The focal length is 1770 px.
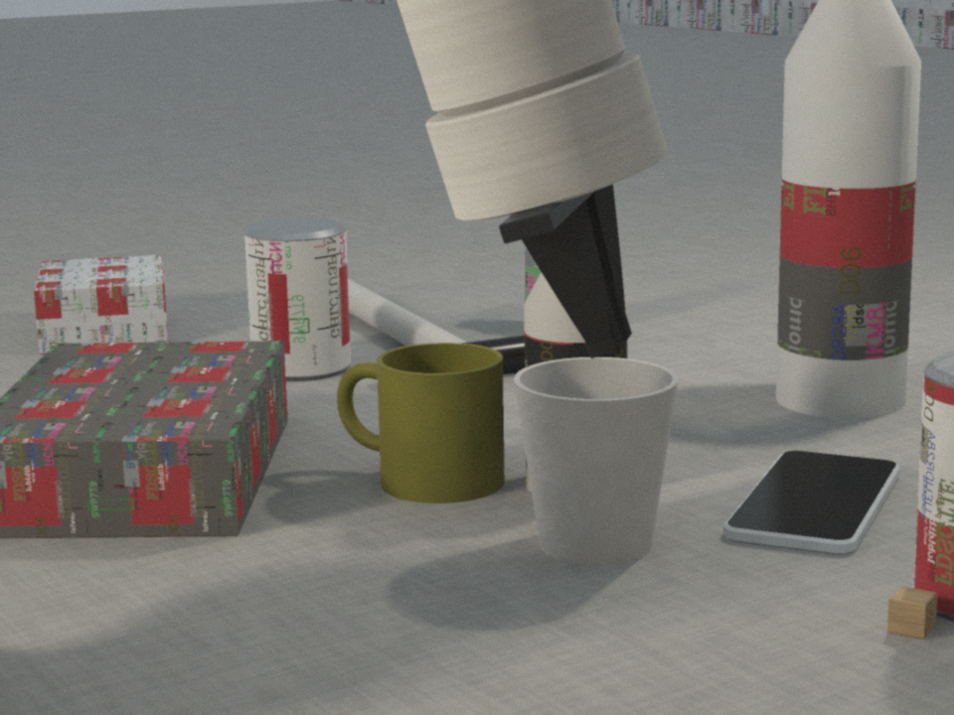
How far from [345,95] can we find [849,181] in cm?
207.7

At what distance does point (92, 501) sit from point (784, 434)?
44.7 cm

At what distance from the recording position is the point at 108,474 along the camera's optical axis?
0.98 meters

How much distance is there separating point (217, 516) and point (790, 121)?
1.522 feet

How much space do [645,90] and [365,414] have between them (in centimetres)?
69.4

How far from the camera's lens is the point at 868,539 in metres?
0.96

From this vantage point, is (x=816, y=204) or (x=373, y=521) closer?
(x=373, y=521)

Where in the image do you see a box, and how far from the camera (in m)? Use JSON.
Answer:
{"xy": [140, 439], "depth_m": 0.973}

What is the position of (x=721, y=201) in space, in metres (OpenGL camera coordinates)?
(0.278, 0.178, -2.014)

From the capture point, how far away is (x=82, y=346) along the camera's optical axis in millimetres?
1178

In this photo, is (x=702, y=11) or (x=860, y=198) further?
(x=702, y=11)

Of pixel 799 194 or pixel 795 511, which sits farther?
pixel 799 194

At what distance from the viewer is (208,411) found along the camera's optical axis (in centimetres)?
102.3

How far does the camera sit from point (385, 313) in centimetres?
141.1

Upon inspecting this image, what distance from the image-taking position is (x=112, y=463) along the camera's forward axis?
3.201ft

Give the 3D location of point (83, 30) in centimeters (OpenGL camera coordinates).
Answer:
(-106.9, 89.1, -482.1)

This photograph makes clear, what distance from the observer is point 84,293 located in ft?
4.53

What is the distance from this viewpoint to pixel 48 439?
0.98 meters
